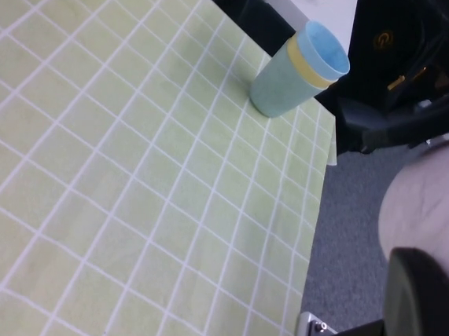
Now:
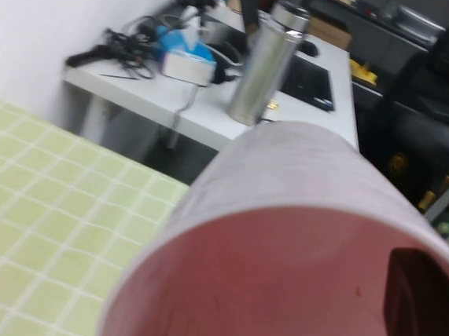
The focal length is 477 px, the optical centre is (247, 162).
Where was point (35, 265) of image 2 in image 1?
[66, 3]
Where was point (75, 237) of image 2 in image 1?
out of view
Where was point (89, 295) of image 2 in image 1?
[116, 46]
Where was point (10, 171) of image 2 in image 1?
out of view
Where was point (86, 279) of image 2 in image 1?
[113, 31]
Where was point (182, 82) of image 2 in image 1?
out of view
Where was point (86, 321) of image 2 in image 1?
[113, 68]
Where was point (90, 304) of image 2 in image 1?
[116, 54]
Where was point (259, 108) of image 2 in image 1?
out of view
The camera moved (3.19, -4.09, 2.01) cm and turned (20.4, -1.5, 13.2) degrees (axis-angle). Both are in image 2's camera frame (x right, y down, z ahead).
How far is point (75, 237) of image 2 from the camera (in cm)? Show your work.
Match in image 1: out of view, so can't triangulate
Depth by eye ≈ 52.2 cm
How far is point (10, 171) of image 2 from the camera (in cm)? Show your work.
Match in image 1: out of view, so can't triangulate
Depth by eye ≈ 56.3 cm
